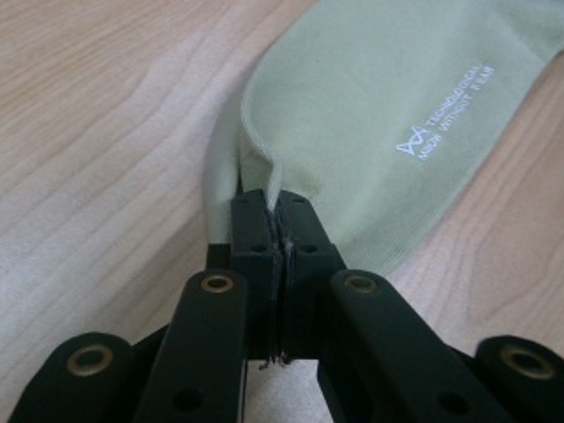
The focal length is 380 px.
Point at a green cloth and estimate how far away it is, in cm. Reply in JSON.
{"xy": [363, 122], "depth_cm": 11.7}
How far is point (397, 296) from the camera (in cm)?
6.8
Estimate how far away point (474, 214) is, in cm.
12.7
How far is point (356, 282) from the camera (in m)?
0.073
